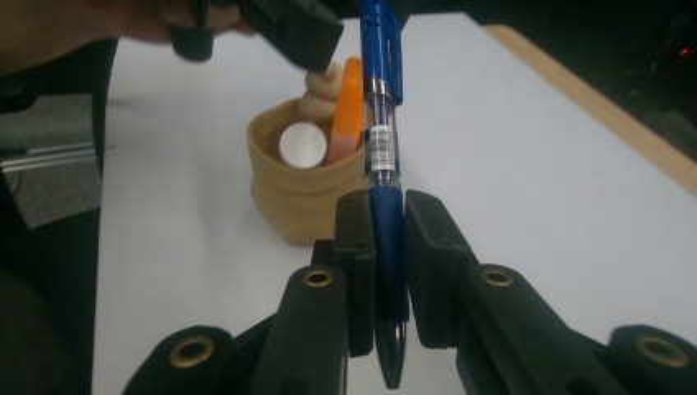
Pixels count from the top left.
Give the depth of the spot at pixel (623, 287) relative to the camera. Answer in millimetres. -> 264 mm.
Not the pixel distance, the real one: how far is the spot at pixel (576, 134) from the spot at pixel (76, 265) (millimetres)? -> 514 mm.
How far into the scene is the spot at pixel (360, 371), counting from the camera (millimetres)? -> 202 mm.
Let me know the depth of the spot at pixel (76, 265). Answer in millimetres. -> 316 mm.
